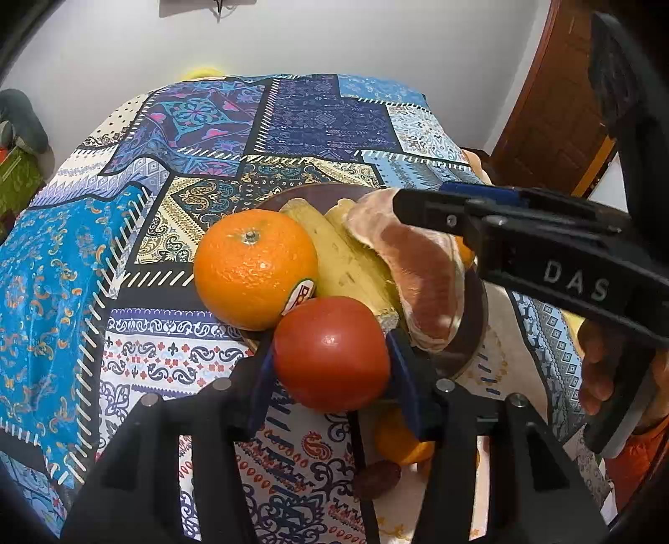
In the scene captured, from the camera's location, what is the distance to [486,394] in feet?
0.473

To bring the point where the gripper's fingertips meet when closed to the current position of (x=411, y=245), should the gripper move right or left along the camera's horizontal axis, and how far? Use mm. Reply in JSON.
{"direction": "right", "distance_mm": 42}

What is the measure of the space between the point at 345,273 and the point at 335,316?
0.051 metres

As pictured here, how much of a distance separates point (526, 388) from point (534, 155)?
2023 millimetres

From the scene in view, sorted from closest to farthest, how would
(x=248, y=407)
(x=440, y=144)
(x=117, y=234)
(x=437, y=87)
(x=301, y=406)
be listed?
1. (x=248, y=407)
2. (x=301, y=406)
3. (x=117, y=234)
4. (x=440, y=144)
5. (x=437, y=87)

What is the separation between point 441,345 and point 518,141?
7.083 ft

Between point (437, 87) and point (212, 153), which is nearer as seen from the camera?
point (212, 153)

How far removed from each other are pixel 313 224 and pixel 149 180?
180 millimetres

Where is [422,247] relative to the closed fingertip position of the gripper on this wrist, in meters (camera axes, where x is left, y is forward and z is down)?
(-0.047, 0.003, -0.047)

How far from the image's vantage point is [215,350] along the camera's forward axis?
13.4 centimetres

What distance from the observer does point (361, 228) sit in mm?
156

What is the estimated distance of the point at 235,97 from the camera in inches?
13.10

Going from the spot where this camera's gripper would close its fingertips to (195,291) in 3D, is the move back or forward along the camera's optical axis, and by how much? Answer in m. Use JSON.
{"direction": "forward", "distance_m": 0.022}

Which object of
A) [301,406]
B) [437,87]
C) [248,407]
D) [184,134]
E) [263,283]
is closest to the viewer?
[248,407]

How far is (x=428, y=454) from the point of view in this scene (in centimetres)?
9.8

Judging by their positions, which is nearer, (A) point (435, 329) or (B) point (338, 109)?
(A) point (435, 329)

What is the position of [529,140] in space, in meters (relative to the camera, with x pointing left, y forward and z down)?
(-1.463, 1.337, -0.974)

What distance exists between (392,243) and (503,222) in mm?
81

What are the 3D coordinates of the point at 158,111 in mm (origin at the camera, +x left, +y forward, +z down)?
(248, 243, -222)

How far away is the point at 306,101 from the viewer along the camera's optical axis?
0.373 m

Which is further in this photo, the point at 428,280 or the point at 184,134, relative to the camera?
the point at 184,134

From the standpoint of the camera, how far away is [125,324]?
0.419 feet

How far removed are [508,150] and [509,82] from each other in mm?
581

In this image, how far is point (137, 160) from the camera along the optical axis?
0.192 metres

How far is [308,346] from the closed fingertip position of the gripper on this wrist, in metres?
0.047

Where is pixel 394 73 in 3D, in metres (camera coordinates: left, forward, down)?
(-0.317, 1.059, -1.061)

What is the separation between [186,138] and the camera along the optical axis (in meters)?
0.255
